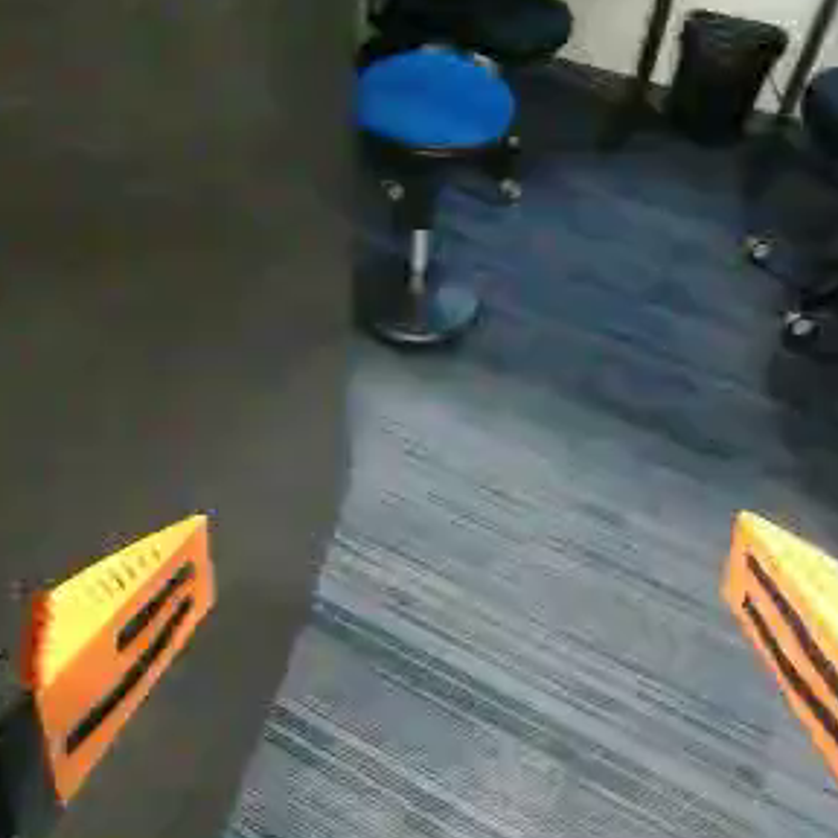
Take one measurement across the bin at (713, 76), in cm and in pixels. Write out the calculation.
Physical size ≈ 32.1 cm
Edges: (676, 64), (759, 92)
Apparent size = sqrt((759 - 676)^2 + (92 - 64)^2) = 88 px
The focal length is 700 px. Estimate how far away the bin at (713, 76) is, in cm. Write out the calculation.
Depth = focal length * physical size / apparent size = 700 * 32.1 / 88 = 255.3 cm
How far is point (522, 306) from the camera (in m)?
1.78
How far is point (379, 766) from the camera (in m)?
0.96
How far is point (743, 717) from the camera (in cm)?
106.1
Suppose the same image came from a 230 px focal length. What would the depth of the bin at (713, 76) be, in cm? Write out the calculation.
Depth = focal length * physical size / apparent size = 230 * 32.1 / 88 = 83.9 cm
